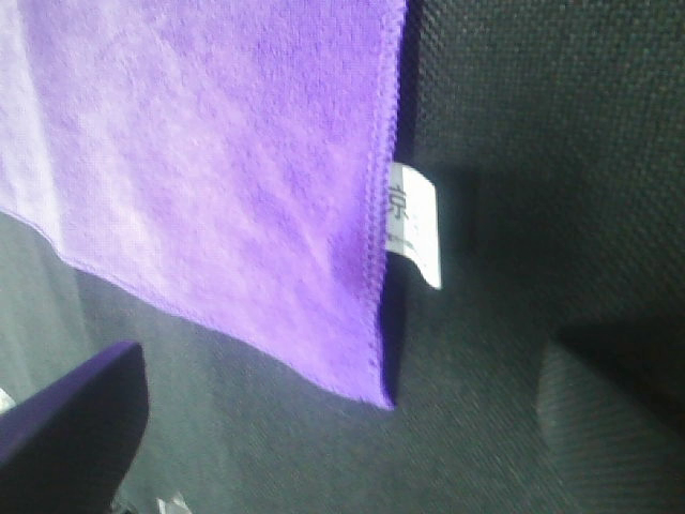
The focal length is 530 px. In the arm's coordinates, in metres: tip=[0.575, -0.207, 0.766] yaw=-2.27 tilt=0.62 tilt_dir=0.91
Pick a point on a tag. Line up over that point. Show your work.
Tag: pixel (416, 225)
Spot straight below the gripper: (410, 318)
Error right in the image: about 0.001 m
Error up in the image: about 0.028 m
Image right, in the arm's axes = (cos(yaw), sin(yaw)) = (cos(-2.27), sin(-2.27)) = (-0.644, -0.765)
Image up, in the arm's axes = (-sin(yaw), cos(yaw)) = (0.765, -0.644)
Move = error right * image right + error up * image up = 0.001 * (-0.644, -0.765) + 0.028 * (0.765, -0.644) = (0.021, -0.019) m
Target = tip + move = (0.575, -0.207) + (0.021, -0.019) = (0.596, -0.226) m
Distance to move = sqrt(0.021^2 + (-0.019)^2) = 0.028 m
Lined up before moving (within 0.02 m)? 0.028 >= 0.02, so no
